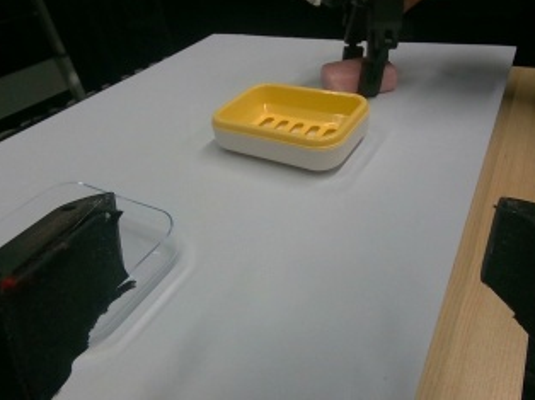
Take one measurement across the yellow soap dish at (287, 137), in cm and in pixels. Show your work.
Actual span: about 13.8 cm
Edges: (213, 115), (363, 135)
Apparent span = sqrt((363 - 213)^2 + (135 - 115)^2) = 151 px
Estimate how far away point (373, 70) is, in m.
0.389
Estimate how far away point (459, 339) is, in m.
0.193
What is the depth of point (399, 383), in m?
0.176
